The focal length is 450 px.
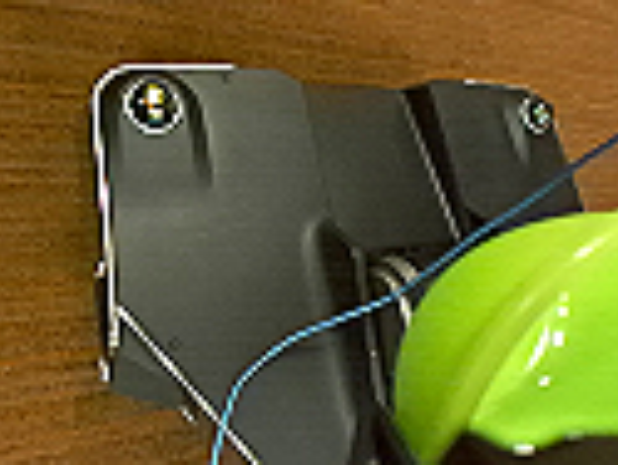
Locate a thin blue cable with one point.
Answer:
(353,314)

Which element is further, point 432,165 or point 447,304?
point 432,165

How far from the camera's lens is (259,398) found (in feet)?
1.34

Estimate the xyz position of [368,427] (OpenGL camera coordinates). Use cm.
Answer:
(1.6, -5.3, -12.0)

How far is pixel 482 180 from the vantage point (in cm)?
59.1

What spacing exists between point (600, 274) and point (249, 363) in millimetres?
332

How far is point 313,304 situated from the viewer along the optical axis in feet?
1.47

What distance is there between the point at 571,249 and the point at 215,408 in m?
0.36

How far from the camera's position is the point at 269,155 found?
489mm

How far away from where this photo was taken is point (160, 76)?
0.46 m

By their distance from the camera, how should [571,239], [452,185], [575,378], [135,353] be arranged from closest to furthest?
[571,239] → [575,378] → [135,353] → [452,185]

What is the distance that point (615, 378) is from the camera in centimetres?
14.3

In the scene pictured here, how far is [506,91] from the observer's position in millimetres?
656

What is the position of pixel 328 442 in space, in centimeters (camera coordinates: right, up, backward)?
(1.9, -19.6, -41.7)

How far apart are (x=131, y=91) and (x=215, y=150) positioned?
0.10m

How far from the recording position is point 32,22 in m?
0.56

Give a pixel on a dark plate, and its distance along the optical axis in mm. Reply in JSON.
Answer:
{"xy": [239, 249], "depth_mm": 446}

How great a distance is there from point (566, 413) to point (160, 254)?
1.172 feet

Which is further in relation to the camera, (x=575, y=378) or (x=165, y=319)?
(x=165, y=319)
